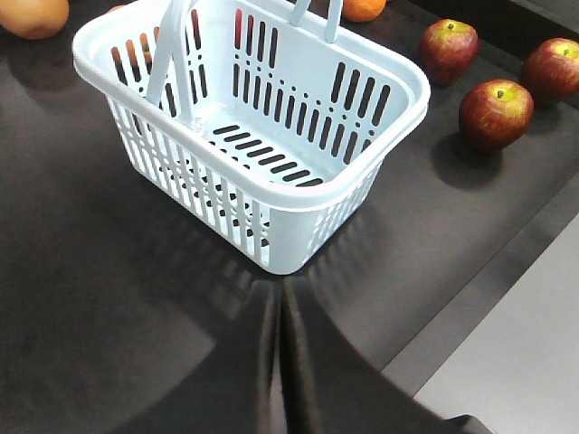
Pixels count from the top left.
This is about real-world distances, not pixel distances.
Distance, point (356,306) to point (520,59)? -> ~49.2 cm
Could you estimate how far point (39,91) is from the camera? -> ~55.1 cm
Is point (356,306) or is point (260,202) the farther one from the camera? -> point (356,306)
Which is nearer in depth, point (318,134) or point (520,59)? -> point (318,134)
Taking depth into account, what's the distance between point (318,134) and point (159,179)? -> ~17.1 cm
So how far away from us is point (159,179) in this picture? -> ~42.5 cm
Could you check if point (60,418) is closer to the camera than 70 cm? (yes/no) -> yes
